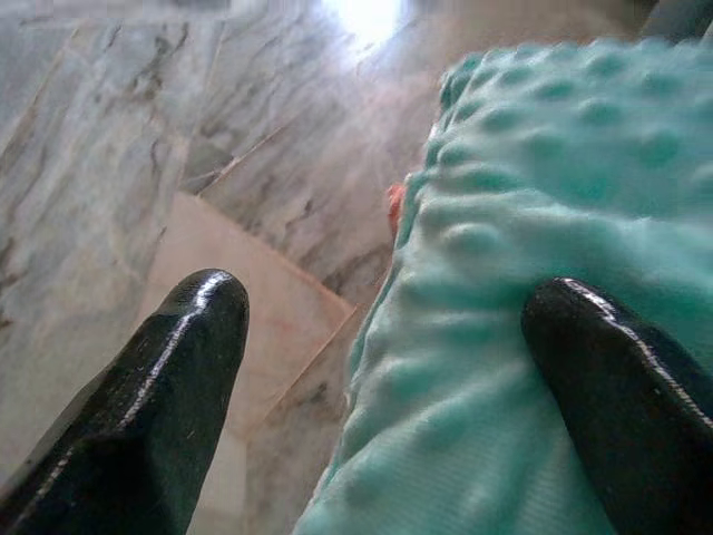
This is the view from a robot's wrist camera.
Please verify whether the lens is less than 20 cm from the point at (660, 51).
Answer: yes
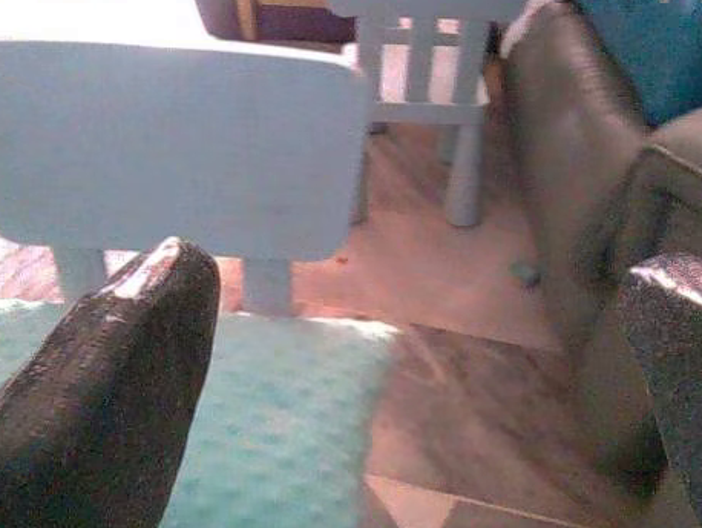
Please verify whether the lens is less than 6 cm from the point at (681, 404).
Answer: no
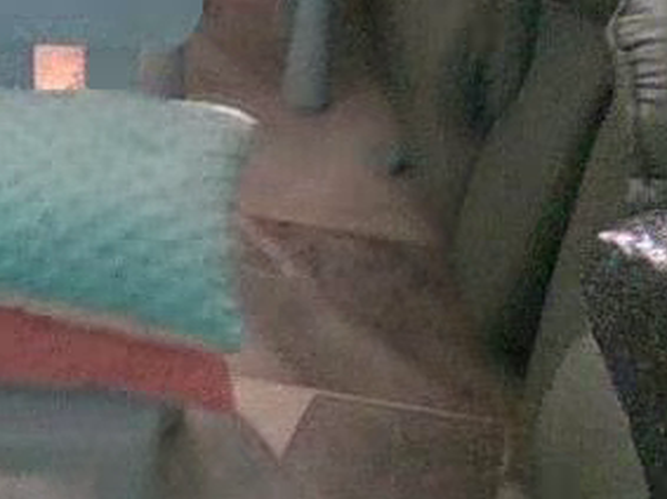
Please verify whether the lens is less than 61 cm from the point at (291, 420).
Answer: no
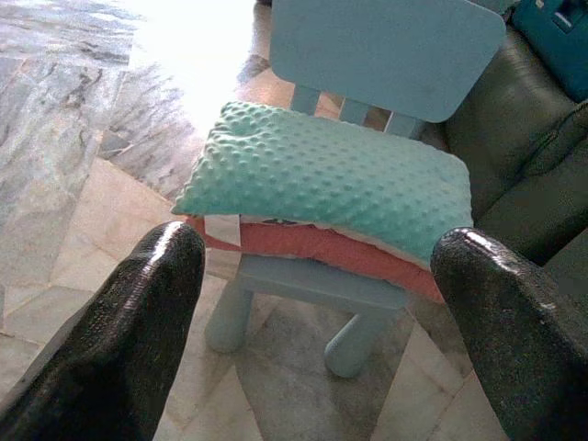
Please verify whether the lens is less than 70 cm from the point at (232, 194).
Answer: yes
